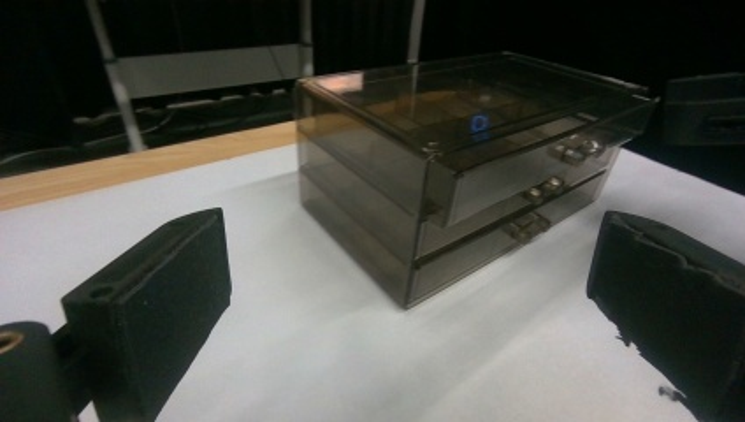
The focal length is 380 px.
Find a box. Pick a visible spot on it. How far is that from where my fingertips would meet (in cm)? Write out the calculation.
Where the fingertips would meet: pixel (405, 237), depth ≈ 11.4 cm
Box: pixel (457, 166), depth ≈ 18.0 cm
Ahead = object depth - fingertip depth = 18.0 - 11.4 = 6.6 cm
Right of the fingertips ≈ 3.0 cm
Down from the fingertips ≈ -2.9 cm
Straight-line distance = sqrt(ahead^2 + right^2 + down^2) = sqrt(6.6^2 + 3.0^2 + (-2.9)^2) = 7.8 cm
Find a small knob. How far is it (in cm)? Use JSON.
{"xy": [577, 150], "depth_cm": 23.5}
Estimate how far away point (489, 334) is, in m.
0.223
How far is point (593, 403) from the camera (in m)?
0.193
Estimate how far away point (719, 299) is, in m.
0.063
